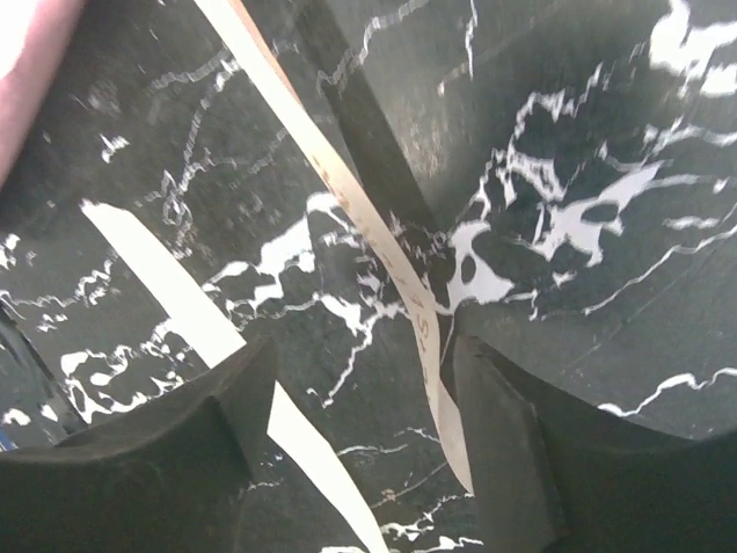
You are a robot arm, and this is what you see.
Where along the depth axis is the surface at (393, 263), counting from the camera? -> Looks like 0.173m.
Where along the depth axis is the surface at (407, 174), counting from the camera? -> Looks like 0.159m.
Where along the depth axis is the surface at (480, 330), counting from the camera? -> Looks like 0.170m.
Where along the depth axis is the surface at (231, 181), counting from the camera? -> Looks like 0.185m.
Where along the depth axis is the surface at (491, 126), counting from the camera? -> Looks like 0.145m.
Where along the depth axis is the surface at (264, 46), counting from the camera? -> Looks like 0.161m.
